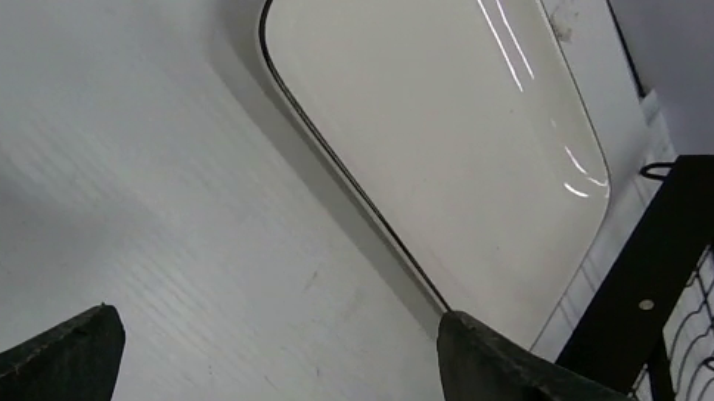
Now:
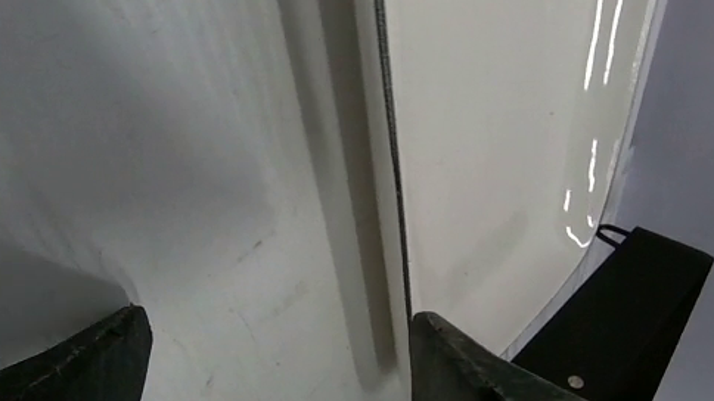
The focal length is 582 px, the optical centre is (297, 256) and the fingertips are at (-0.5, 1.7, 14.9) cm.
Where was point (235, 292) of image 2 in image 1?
[312, 309]
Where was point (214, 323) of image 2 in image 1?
[304, 331]
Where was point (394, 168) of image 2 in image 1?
[376, 214]
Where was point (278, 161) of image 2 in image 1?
[302, 219]
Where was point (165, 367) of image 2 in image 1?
[282, 366]
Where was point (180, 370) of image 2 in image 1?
[294, 367]
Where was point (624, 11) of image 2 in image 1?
[516, 29]
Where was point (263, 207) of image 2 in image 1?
[305, 249]
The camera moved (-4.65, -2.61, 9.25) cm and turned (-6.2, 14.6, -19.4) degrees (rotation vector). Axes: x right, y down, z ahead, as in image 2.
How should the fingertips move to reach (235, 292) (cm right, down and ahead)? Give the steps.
Same point in image 1: (312, 309)
Lens distortion: small
Corrected for the turn = (312, 309) rotated by (6.2, -14.6, 19.4) degrees = (156, 224)
Shift in x = 156 - 235 = -79 px
Pixels from centre = 156 - 297 = -141 px
Depth = (focal length · move right - pixels from centre · move ahead) / shift = (582 · (-4.65) - (-141) · 9.25) / (-79) = (-2706.3 - (-1304.25)) / (-79) = -1402.05 / (-79) = 17.7 cm
Right of the camera = (x - centre x) · depth / focal length = (235 - 297) · 17.7 / 582 = -1.9 cm
Down from the camera = (y - centre y) · depth / focal length = (292 - 256) · 17.7 / 582 = 1.1 cm
Offset = (right, down, depth) - fingertips = (-1.9, 1.1, 17.7) - (-0.5, 1.7, 14.9) = (-1.4, -0.6, 2.8) cm
Would closing now pinch that exact spot? no
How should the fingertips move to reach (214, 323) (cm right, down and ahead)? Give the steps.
Same point in image 1: (304, 331)
Lens distortion: small
Corrected for the turn = (304, 331) rotated by (6.2, -14.6, 19.4) degrees = (140, 242)
Shift in y = 242 - 323 = -81 px
Pixels from centre = 242 - 256 = -14 px
Depth = (focal length · move down - pixels from centre · move ahead) / shift = (582 · (-2.61) - (-14) · 9.25) / (-81) = (-1519.02 - (-129.5)) / (-81) = -1389.52 / (-81) = 17.2 cm
Right of the camera = (x - centre x) · depth / focal length = (214 - 297) · 17.2 / 582 = -2.5 cm
Down from the camera = (y - centre y) · depth / focal length = (323 - 256) · 17.2 / 582 = 2.0 cm
Offset = (right, down, depth) - fingertips = (-2.5, 2.0, 17.2) - (-0.5, 1.7, 14.9) = (-2.0, 0.3, 2.3) cm
Would closing now pinch that exact spot? no
